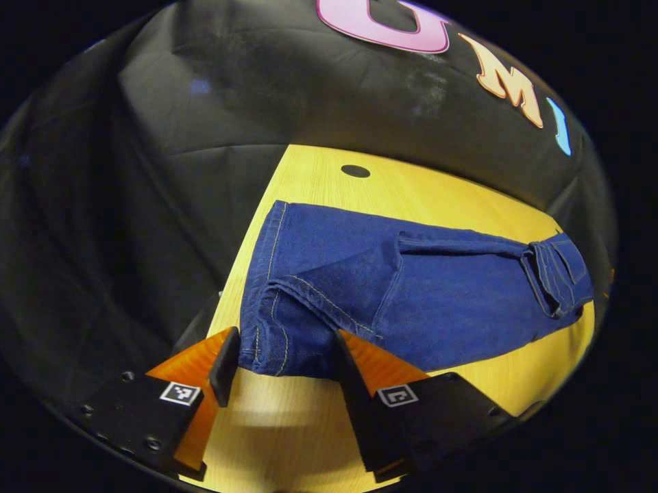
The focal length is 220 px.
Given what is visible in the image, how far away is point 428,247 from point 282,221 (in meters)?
0.164

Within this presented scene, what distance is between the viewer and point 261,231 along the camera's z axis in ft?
0.749

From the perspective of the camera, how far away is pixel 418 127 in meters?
0.395

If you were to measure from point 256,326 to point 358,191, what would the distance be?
0.894 feet

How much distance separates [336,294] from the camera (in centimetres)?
16.8

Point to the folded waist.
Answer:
[558,274]

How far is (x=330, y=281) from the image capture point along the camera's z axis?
177 mm

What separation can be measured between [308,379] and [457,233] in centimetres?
26.4

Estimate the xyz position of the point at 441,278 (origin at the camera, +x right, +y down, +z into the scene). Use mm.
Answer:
(118, 36, 204)

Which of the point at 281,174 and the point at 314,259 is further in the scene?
the point at 281,174

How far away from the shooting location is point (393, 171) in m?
0.425

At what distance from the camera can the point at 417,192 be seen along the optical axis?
369 mm

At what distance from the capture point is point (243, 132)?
1.349ft

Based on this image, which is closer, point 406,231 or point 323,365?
point 323,365

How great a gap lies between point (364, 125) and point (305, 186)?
24.4 centimetres

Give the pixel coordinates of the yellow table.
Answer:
[290, 438]

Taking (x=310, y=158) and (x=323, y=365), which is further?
(x=310, y=158)

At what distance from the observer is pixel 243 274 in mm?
187

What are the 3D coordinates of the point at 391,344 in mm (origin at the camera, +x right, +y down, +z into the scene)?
(50, 82, 146)

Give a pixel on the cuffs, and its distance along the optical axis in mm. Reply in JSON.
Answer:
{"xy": [269, 329], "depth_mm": 139}
